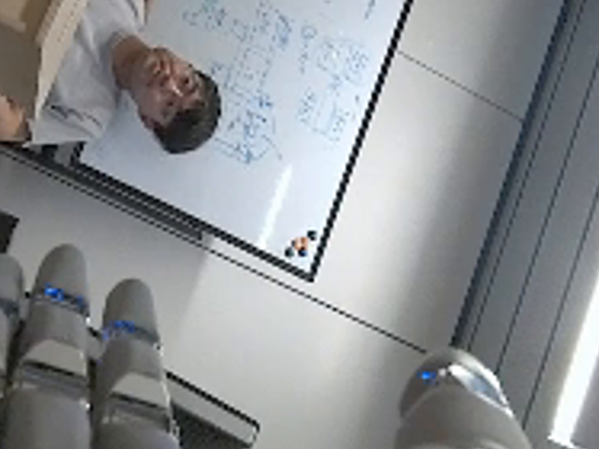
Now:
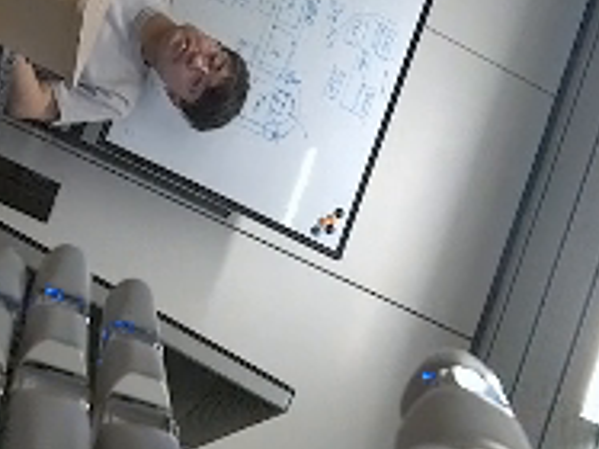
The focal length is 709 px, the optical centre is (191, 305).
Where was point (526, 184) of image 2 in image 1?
[496, 206]
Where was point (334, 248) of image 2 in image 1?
[308, 270]
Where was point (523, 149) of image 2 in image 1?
[493, 172]
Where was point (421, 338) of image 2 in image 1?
[395, 360]
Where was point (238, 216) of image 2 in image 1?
[212, 238]
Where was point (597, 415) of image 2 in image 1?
[566, 437]
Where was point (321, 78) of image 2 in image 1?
[294, 101]
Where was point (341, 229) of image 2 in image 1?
[313, 251]
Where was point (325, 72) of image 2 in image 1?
[297, 95]
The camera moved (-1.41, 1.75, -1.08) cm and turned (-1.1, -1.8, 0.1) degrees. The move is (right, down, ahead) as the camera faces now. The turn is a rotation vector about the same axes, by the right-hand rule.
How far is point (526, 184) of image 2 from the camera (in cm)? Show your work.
Same point in image 1: (496, 206)
Lens distortion: small, but non-square pixels can throw off triangulation
Depth: about 253.5 cm
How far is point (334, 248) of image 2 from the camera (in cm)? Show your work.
Same point in image 1: (308, 270)
Lens distortion: small
With the camera's turn undone = (308, 270) rotated by (1.1, 1.8, -0.1) degrees = (331, 256)
Parallax in y = 256 - 248 = 8 px, too small to triangulate
Depth: about 217.4 cm
